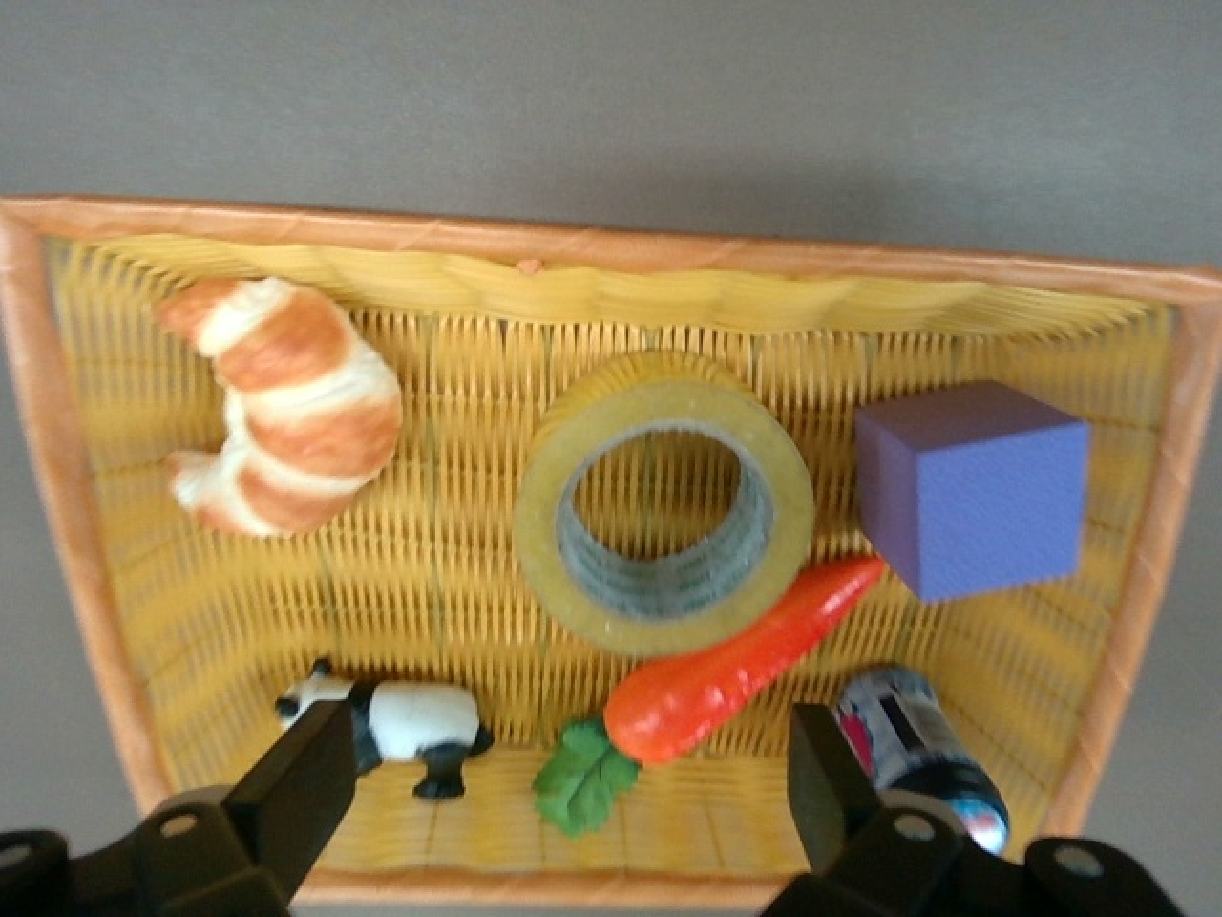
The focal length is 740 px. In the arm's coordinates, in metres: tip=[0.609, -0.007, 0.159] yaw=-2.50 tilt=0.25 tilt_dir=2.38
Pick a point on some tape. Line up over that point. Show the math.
Tape: at (663, 501)
Spot straight below the gripper: (575, 510)
Error right in the picture ≈ 0.038 m
Error up in the picture ≈ -0.010 m
Picture right, in the arm's axes = (cos(yaw), sin(yaw)) = (cos(-2.50), sin(-2.50)) = (-0.801, -0.598)
Picture up, in the arm's axes = (-sin(yaw), cos(yaw)) = (0.598, -0.801)
Move = error right × picture right + error up × picture up = 0.038 × (-0.801, -0.598) + (-0.010) × (0.598, -0.801) = (-0.036, -0.015) m
Goal = tip + move = (0.609, -0.007) + (-0.036, -0.015) = (0.573, -0.022) m
Length of the move = √((-0.036)² + (-0.015)²) = 0.039 m
Already lined up (within 0.02 m)? 0.039 ≥ 0.02, so no
